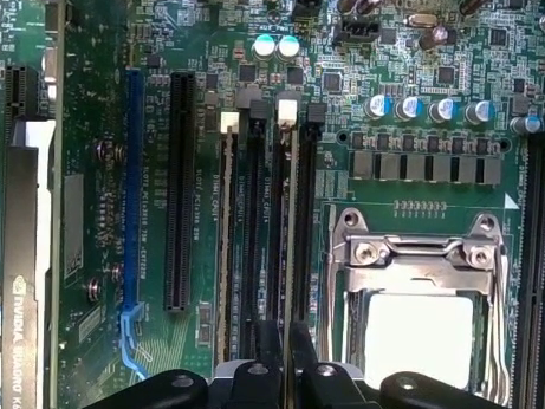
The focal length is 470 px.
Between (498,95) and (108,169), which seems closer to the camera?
(108,169)

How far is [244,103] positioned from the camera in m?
0.179

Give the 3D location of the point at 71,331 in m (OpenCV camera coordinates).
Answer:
(-0.053, 0.034, 0.121)

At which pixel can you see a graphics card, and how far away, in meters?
[28,260], 0.110 meters

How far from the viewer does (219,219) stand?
0.181 meters

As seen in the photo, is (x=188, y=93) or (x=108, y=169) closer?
(x=108, y=169)

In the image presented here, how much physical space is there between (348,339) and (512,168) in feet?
0.316

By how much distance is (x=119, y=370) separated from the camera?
0.178 m

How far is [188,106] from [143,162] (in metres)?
0.028

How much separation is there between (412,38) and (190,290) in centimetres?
13.3

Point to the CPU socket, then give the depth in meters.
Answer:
(419, 296), 0.186 meters

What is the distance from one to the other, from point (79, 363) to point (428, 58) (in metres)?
0.166

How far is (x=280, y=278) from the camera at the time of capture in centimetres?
18.3

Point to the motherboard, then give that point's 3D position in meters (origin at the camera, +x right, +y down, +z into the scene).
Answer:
[436, 46], at (0.065, -0.063, 0.187)

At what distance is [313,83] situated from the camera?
183mm

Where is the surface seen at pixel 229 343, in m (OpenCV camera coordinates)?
(-0.017, 0.055, 0.183)

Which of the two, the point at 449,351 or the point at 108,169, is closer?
the point at 108,169

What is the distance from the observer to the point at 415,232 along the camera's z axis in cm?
19.0

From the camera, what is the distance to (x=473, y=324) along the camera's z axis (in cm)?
19.1

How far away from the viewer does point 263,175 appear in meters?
0.180
